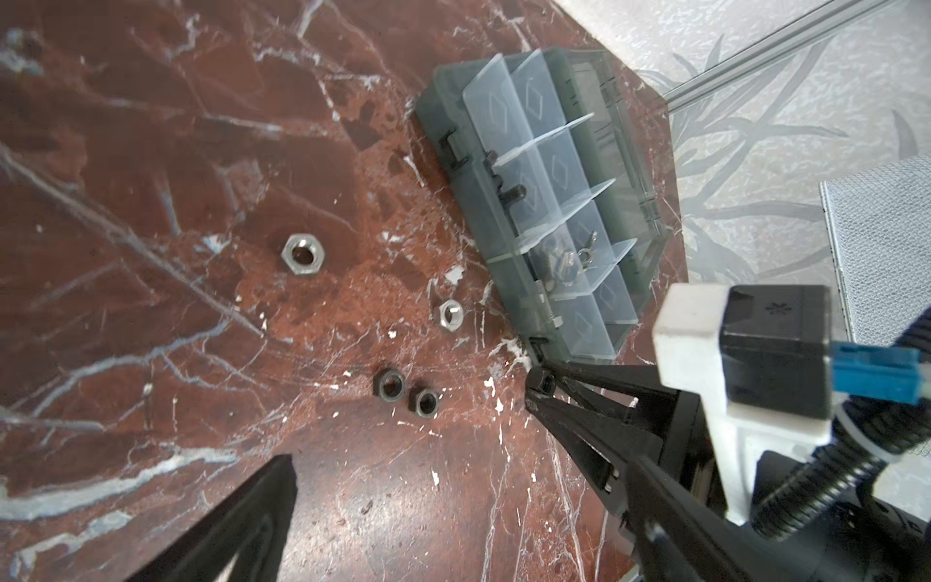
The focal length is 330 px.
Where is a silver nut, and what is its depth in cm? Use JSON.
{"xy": [302, 253], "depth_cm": 21.9}
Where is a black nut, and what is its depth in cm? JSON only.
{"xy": [389, 380], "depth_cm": 24.5}
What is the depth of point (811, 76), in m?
0.552
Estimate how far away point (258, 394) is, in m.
0.197
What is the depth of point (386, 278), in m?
0.256
